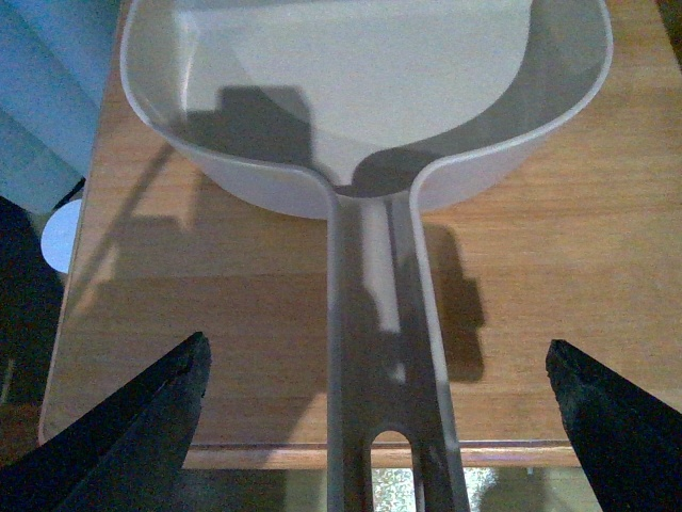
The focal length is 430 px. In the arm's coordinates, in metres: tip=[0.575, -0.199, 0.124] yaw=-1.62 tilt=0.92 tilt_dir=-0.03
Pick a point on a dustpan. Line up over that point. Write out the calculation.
Dustpan: at (352, 86)
Going straight down, the gripper lands at: (370, 366)
Offset right in the picture ~ -0.005 m
Offset up in the picture ~ 0.160 m
Picture right, in the arm's axes = (cos(yaw), sin(yaw)) = (cos(-1.62), sin(-1.62)) = (-0.049, -0.999)
Picture up, in the arm's axes = (-sin(yaw), cos(yaw)) = (0.999, -0.049)
Move = offset right * picture right + offset up * picture up = -0.005 * (-0.049, -0.999) + 0.160 * (0.999, -0.049) = (0.160, -0.003) m
Goal = tip + move = (0.575, -0.199) + (0.160, -0.003) = (0.735, -0.202) m
Length of the move = sqrt(0.160**2 + (-0.003)**2) = 0.160 m
Lined up to begin with (within 0.02 m)? 0.160 >= 0.02, so no
